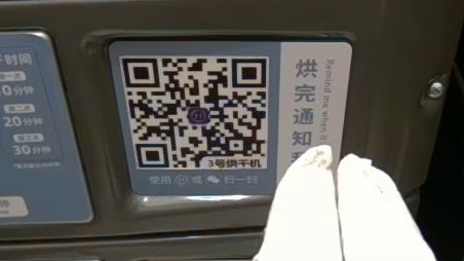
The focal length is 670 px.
Looking through the camera, the QR sticker near (196,96) is about 11 inches away.
